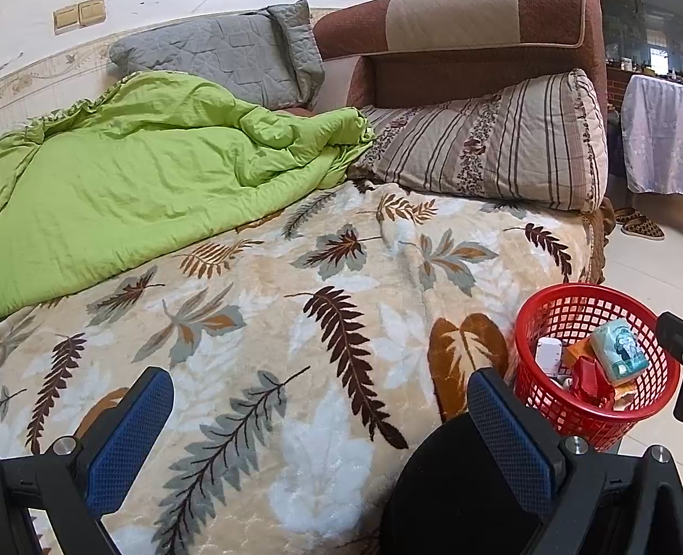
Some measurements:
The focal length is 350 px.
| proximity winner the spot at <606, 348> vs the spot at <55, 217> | the spot at <606, 348> |
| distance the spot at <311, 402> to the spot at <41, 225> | 649 millimeters |
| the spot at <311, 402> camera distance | 293 millimeters |
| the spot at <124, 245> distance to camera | 579 millimeters |
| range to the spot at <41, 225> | 502 millimeters |
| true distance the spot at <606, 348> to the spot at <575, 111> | 456 millimeters |
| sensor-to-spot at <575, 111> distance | 493 millimeters |
